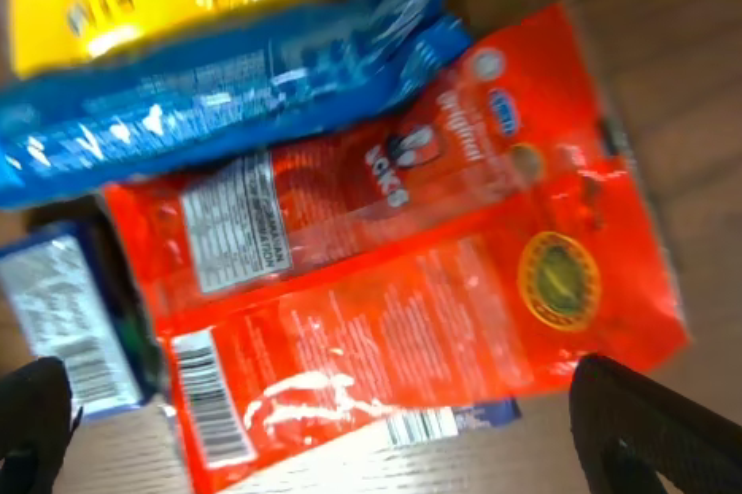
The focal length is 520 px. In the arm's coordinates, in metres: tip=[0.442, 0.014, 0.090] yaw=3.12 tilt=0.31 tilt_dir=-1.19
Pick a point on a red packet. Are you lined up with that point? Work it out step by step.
Red packet: at (398, 289)
Where the gripper would land: (335, 306)
Offset right in the picture ≈ 0.017 m
Offset up in the picture ≈ 0.004 m
Picture right, in the arm's axes = (cos(yaw), sin(yaw)) = (cos(3.12), sin(3.12)) = (-1.000, 0.022)
Picture up, in the arm's axes = (-sin(yaw), cos(yaw)) = (-0.022, -1.000)
Move = offset right × picture right + offset up × picture up = 0.017 × (-1.000, 0.022) + 0.004 × (-0.022, -1.000) = (-0.017, -0.004) m
Target = tip + move = (0.442, 0.014) + (-0.017, -0.004) = (0.425, 0.010) m
Distance to move = √((-0.017)² + (-0.004)²) = 0.017 m
Lined up (within 0.02 m)? 0.017 < 0.02, so yes
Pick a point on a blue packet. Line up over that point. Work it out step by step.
Blue packet: at (191, 99)
Where the gripper would land: (335, 306)
Offset right in the picture ≈ -0.042 m
Offset up in the picture ≈ 0.057 m
Picture right, in the arm's axes = (cos(yaw), sin(yaw)) = (cos(3.12), sin(3.12)) = (-1.000, 0.022)
Picture up, in the arm's axes = (-sin(yaw), cos(yaw)) = (-0.022, -1.000)
Move = offset right × picture right + offset up × picture up = -0.042 × (-1.000, 0.022) + 0.057 × (-0.022, -1.000) = (0.041, -0.058) m
Target = tip + move = (0.442, 0.014) + (0.041, -0.058) = (0.483, -0.044) m
Distance to move = √(0.041² + (-0.058)²) = 0.071 m
Lined up before the move (within 0.02 m)? 0.071 ≥ 0.02, so no
